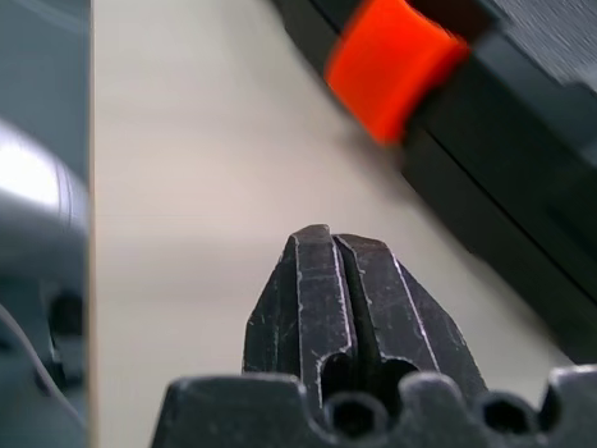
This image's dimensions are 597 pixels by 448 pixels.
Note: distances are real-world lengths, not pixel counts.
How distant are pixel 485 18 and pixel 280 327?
0.363 feet

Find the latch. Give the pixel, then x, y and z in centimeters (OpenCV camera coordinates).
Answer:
(390, 54), at (2.7, -5.1, 15.1)

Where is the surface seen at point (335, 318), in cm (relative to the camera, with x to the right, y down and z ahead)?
(0.5, 1.3, 7.0)

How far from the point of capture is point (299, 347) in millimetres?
66

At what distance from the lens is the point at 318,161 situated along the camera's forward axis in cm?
17.6

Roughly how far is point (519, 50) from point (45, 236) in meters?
0.358

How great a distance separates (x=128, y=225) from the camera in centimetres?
14.3

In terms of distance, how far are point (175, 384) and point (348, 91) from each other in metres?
0.125

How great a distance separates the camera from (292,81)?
193 millimetres

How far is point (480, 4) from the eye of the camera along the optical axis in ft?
0.455

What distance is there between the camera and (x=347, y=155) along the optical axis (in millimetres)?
180

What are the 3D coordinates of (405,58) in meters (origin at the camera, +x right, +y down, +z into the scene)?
(0.031, -0.048, 0.148)

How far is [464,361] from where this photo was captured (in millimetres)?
66

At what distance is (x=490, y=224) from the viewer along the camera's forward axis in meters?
0.153

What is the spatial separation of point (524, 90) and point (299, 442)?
0.368ft

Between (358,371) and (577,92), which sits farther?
(577,92)

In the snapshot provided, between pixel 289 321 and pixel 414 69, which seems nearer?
pixel 289 321

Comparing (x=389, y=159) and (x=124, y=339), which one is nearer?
(x=124, y=339)
